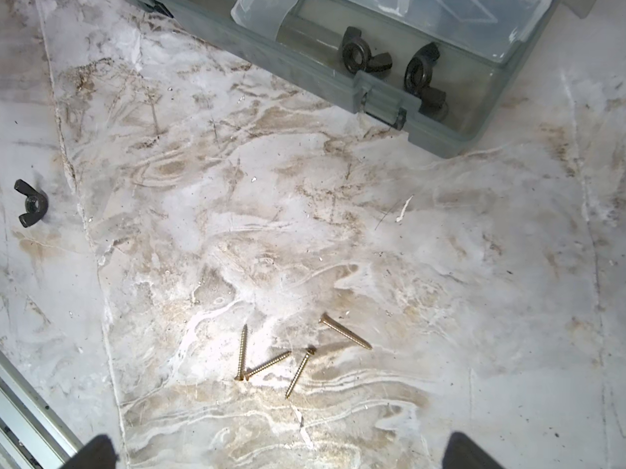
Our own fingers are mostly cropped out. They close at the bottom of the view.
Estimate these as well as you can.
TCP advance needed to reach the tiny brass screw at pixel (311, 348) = 5.1 in.
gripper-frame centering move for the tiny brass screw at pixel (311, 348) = Right by 1.0 in / down by 3.0 in.
